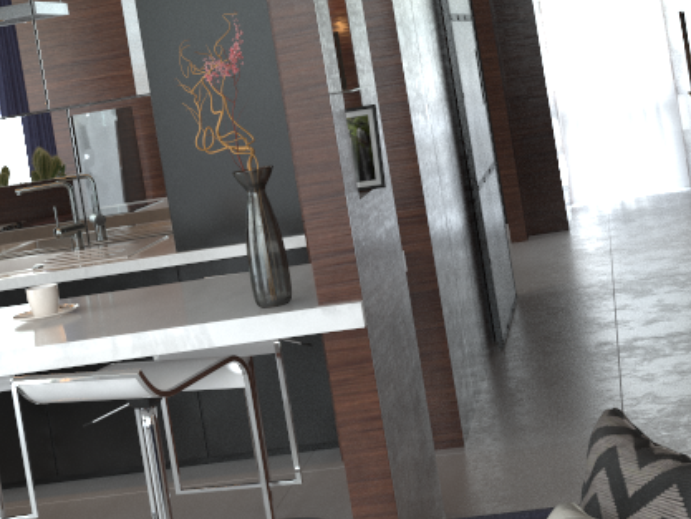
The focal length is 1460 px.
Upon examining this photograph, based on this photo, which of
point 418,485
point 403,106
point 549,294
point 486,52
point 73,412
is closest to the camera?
point 418,485

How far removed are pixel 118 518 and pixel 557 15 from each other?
676 cm

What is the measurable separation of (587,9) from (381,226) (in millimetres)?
7015

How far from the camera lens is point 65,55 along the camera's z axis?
18.4ft

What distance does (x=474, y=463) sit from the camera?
476 cm

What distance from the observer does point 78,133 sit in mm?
5867

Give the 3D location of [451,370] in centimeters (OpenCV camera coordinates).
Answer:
(35, 36, 493)

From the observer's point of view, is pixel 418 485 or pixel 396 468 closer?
pixel 396 468

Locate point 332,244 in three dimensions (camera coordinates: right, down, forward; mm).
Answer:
(-31, -37, 3510)

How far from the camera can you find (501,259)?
271 inches

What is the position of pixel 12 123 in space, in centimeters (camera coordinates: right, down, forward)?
(-134, -55, 591)

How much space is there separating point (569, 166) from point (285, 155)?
19.8 feet

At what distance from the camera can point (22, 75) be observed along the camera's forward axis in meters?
5.66

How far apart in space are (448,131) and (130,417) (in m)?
1.67

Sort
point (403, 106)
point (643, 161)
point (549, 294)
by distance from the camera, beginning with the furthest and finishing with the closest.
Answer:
point (643, 161) > point (549, 294) > point (403, 106)

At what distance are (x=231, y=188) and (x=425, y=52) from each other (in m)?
0.94

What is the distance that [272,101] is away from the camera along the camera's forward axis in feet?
16.5

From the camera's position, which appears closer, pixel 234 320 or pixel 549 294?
pixel 234 320

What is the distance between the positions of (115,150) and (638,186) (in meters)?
5.73

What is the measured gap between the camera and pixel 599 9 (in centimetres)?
1054

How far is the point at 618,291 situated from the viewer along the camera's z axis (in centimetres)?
721

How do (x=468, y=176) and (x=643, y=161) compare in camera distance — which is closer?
(x=468, y=176)

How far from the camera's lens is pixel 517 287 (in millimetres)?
7785
